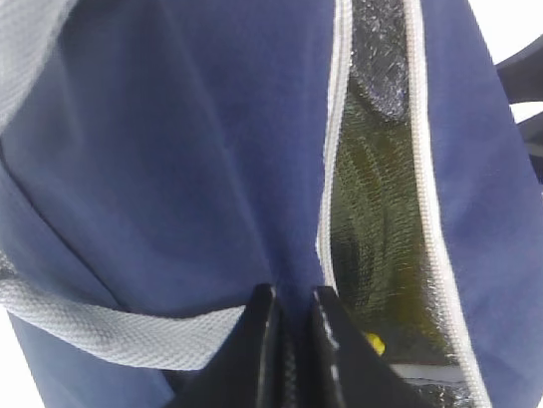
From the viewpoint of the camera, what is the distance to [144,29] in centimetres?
12.4

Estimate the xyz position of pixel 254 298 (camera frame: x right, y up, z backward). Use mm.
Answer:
(-4, -21, -109)

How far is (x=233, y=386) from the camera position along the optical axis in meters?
0.076

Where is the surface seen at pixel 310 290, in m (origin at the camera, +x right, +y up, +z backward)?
(0.009, -0.021, -0.117)

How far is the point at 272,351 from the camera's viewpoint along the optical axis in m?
0.087

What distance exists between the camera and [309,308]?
10.3 cm

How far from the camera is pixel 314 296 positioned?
0.107 metres

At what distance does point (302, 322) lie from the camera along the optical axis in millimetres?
105

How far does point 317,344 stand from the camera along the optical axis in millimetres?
93

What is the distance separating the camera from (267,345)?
90 mm

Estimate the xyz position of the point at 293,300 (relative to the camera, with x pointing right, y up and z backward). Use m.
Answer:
(0.005, -0.023, -0.115)

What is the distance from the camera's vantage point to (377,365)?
82 mm
